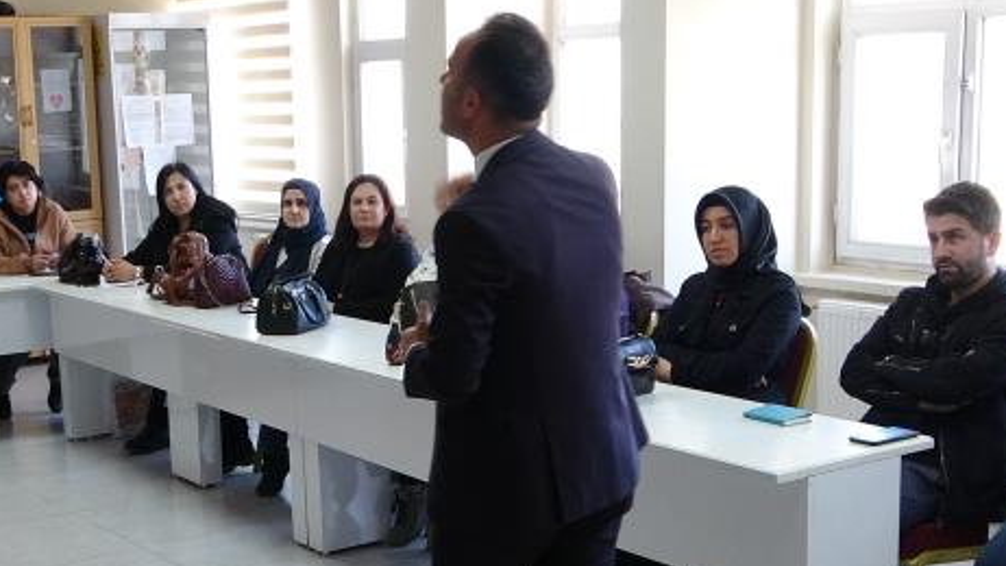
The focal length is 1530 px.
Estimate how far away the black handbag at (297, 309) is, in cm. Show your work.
Endpoints: (255, 311), (331, 312)
True size ≈ 24.8 cm
Size in pixels = √((331 - 255)² + (312 - 311)²) = 76 px
Depth = focal length × true size / size in pixels = 1530 × 24.8 / 76 = 499.3 cm
